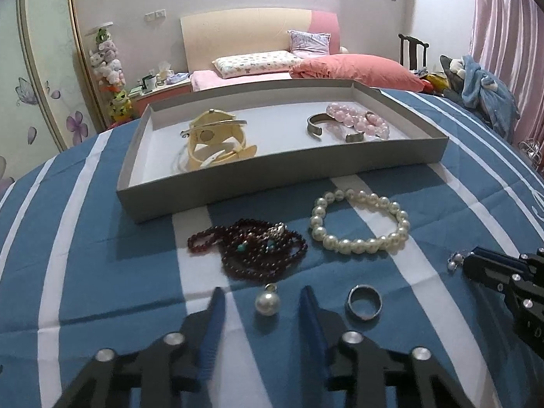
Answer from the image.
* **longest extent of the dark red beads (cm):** 8
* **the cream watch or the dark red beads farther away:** cream watch
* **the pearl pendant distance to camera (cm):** 12
